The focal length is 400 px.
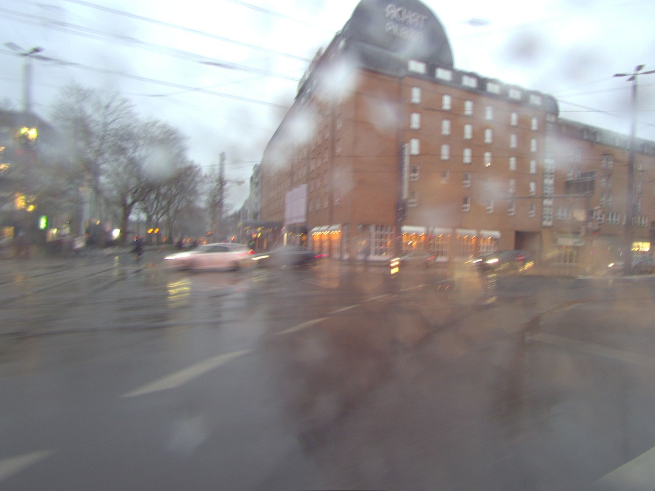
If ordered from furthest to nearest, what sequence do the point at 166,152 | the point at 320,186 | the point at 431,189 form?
the point at 166,152, the point at 320,186, the point at 431,189

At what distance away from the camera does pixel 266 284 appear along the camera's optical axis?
13.0 metres

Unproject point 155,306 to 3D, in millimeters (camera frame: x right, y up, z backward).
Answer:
(-3583, -1218, -8590)

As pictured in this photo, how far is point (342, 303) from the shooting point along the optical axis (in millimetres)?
9582

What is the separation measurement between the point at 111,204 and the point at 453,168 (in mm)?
49003

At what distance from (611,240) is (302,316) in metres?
67.9

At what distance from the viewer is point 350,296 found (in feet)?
34.8

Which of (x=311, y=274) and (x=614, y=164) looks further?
(x=614, y=164)

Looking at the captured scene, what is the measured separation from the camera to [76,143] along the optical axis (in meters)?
41.0

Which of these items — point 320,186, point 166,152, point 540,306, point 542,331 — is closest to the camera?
point 542,331

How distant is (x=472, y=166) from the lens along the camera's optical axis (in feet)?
157

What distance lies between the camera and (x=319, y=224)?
50.7 m

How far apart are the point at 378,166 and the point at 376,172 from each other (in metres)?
0.70

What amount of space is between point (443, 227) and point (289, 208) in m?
18.6

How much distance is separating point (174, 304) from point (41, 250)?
2653 cm

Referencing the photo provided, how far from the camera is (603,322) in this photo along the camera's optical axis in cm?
792

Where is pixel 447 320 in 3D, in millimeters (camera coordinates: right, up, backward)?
(2342, -1397, -7756)

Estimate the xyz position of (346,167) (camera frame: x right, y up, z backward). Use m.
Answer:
(2.05, 7.98, -43.04)

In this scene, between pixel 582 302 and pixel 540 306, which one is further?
pixel 540 306

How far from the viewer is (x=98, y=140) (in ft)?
162

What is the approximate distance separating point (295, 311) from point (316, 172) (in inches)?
1855

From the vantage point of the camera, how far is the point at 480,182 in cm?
4858

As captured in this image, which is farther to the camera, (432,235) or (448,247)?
(448,247)
